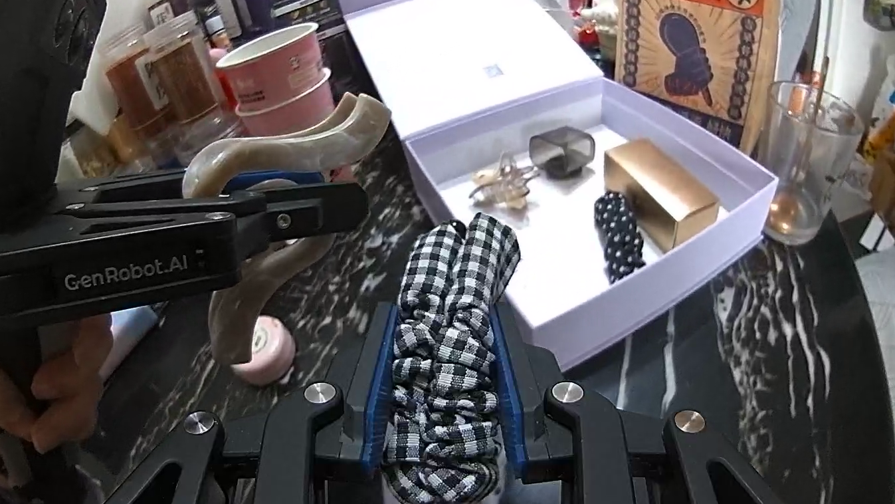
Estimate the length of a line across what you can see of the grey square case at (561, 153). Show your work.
True span ≈ 6.1 cm
Opposite edges: (531, 162), (595, 145)
Span in pixels = √((595 - 531)² + (162 - 145)²) = 66 px
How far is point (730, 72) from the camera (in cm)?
27.9
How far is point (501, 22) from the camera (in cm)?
43.2
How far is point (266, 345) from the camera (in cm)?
25.2
